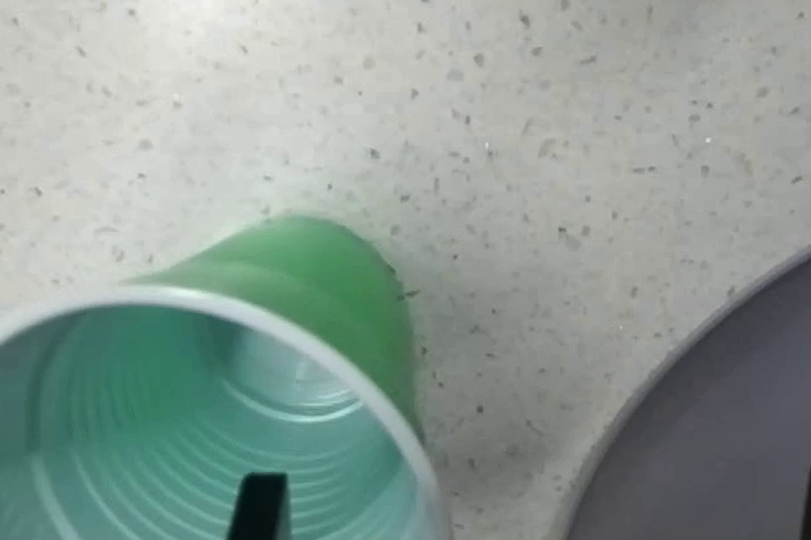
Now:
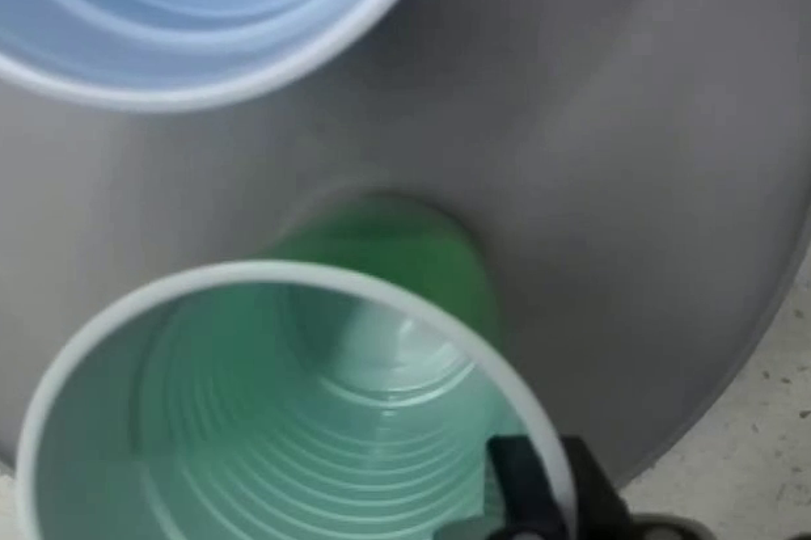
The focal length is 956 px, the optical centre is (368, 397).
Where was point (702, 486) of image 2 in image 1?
out of view
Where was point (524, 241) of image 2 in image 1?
out of view
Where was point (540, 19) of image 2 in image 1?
out of view
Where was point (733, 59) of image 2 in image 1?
out of view
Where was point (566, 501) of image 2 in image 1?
on the gripper
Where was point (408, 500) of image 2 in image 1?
out of view
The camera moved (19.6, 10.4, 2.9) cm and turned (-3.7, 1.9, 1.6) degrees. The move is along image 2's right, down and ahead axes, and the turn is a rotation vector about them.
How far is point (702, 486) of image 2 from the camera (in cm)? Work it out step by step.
Same point in image 1: out of view, so can't triangulate
Depth by eye ~ 29.6 cm
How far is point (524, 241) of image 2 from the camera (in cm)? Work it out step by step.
Same point in image 1: out of view, so can't triangulate
Depth by eye ~ 25.9 cm
